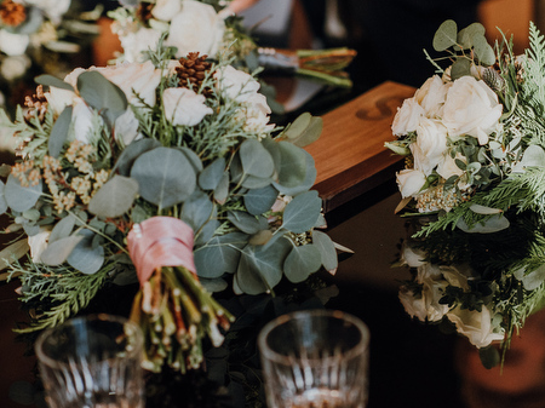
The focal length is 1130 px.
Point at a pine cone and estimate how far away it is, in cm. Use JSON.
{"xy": [194, 72], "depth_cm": 110.9}
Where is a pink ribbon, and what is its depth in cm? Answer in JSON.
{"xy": [160, 246], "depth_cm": 99.9}
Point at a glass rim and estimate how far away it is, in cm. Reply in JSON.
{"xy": [313, 314], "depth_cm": 91.0}
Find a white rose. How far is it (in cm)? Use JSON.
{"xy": [132, 81], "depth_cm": 106.9}
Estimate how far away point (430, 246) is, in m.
1.185
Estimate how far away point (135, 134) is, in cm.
105.9
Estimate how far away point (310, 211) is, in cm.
111.5
